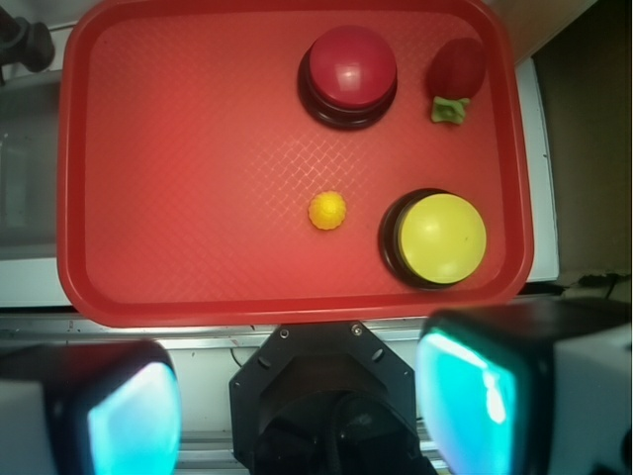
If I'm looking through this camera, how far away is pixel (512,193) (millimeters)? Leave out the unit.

280

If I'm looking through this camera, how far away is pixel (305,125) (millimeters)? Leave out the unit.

288

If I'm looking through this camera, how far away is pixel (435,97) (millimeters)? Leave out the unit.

278

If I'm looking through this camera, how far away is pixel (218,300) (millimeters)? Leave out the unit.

280

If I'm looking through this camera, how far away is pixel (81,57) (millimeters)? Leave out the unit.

273

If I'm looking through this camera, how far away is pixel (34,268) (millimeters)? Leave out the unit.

275

